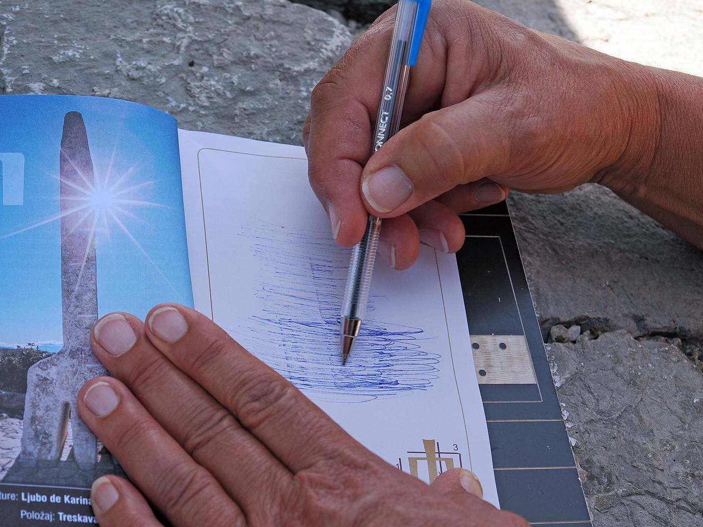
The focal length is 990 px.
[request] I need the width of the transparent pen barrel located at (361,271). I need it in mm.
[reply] 7 mm
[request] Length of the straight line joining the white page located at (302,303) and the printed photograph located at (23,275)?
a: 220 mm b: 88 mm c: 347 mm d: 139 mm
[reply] b
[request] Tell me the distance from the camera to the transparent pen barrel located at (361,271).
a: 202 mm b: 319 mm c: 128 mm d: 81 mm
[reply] b
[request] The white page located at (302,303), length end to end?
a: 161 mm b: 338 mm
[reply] a
